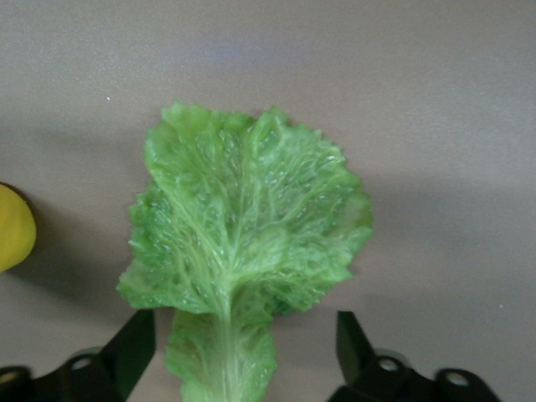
Query: Scanning the photo from the right edge inward, does the yellow mustard bottle @ column 15, row 226 show up later than the green lettuce leaf @ column 242, row 234?
Result: Yes.
Query: If the image centre were the origin and the x-axis pointed right, would the yellow mustard bottle @ column 15, row 226's x value be negative or positive?
Result: Negative.
